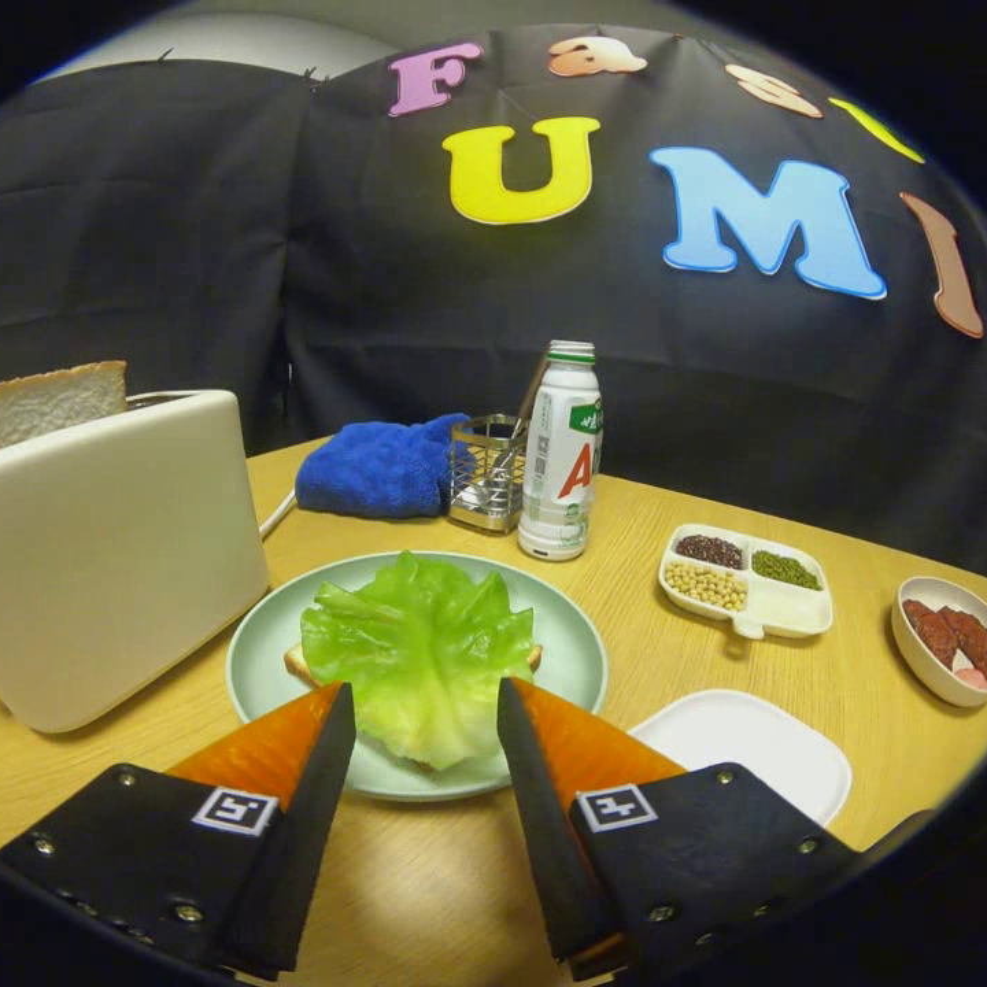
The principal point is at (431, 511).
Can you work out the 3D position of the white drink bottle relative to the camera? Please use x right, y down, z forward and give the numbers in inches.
(4.1, -1.7, 13.6)
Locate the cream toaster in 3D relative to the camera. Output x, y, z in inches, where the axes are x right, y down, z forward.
(-6.5, 0.6, 6.4)
